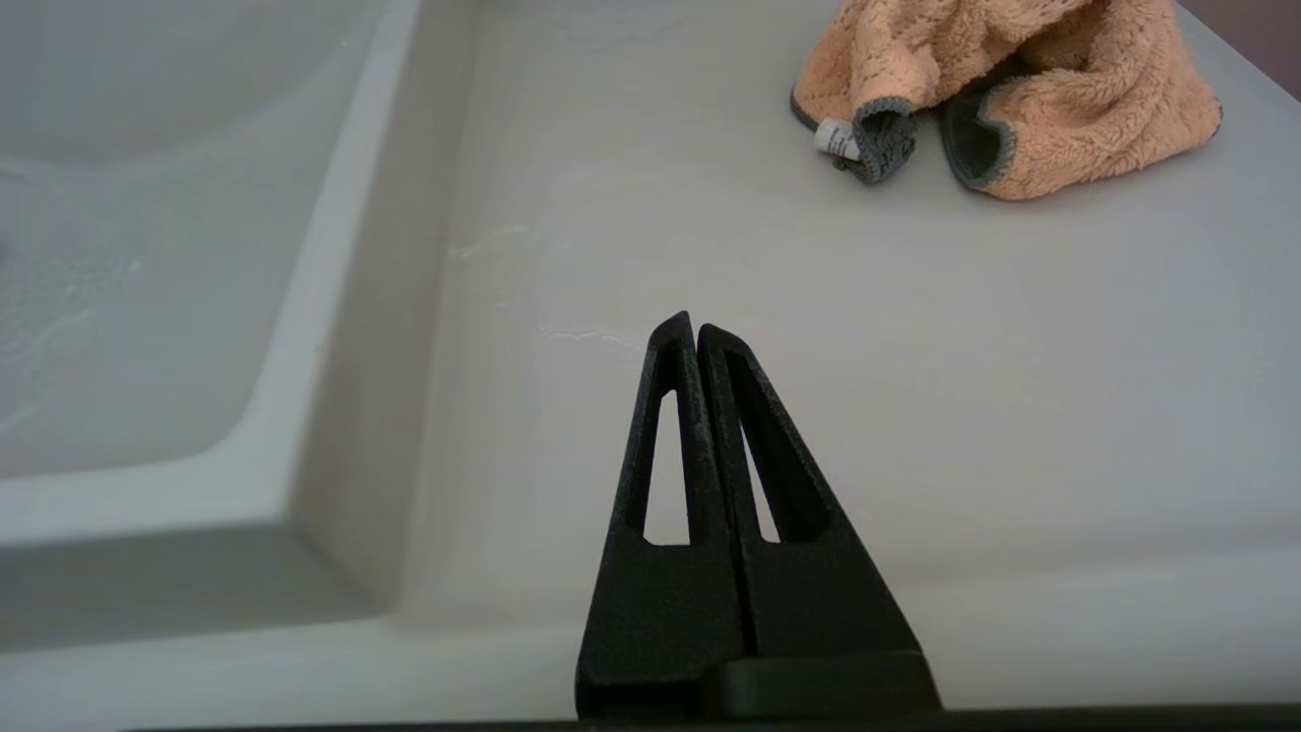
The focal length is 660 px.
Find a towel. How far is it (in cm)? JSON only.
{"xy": [1016, 93], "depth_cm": 24.8}
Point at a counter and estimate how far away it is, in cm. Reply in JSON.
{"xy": [761, 253], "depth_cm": 25.5}
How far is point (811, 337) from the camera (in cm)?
23.1
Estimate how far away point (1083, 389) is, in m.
0.213
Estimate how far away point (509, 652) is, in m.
0.180
